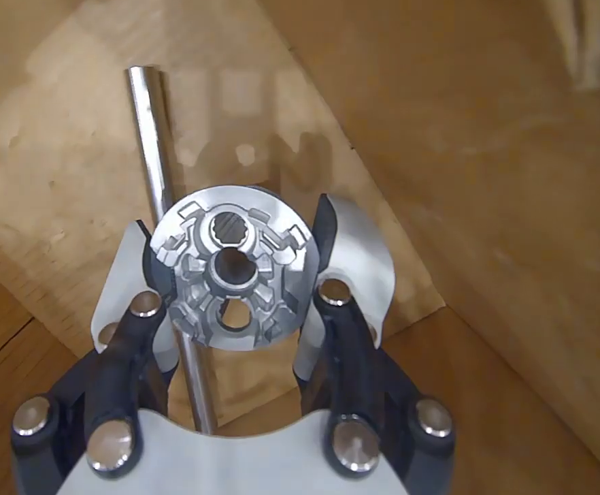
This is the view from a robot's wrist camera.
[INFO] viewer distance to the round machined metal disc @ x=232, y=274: 0.104 meters.
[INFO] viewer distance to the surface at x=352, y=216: 0.104 meters.
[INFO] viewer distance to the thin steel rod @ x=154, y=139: 0.146 meters.
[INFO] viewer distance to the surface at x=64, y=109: 0.146 meters.
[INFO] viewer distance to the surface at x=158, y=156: 0.149 meters.
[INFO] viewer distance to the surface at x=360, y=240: 0.098 meters.
